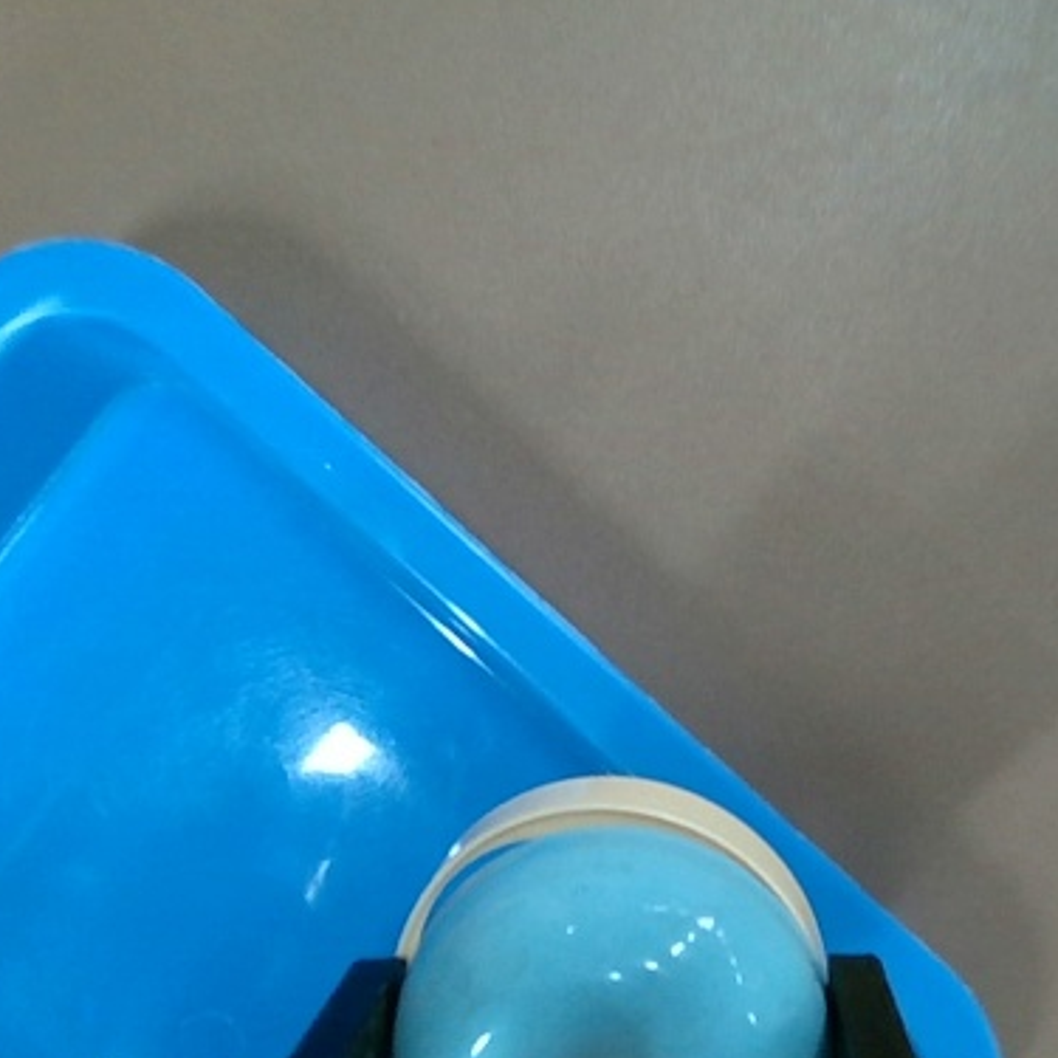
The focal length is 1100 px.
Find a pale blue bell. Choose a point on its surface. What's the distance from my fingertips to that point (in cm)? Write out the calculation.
Where the fingertips would meet: pixel (613, 1003), depth ≈ 16.4 cm
Pale blue bell: pixel (605, 1039), depth ≈ 12.6 cm
Forward = object depth - fingertip depth = 12.6 - 16.4 = -3.8 cm
Right of the fingertips ≈ 0.2 cm
Down from the fingertips ≈ -1.0 cm
Total distance = √(forward² + right² + down²) = √((-3.8)² + 0.2² + (-1.0)²) = 3.9 cm
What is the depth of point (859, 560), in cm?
23.5
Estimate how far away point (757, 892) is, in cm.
14.0
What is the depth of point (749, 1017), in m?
0.129
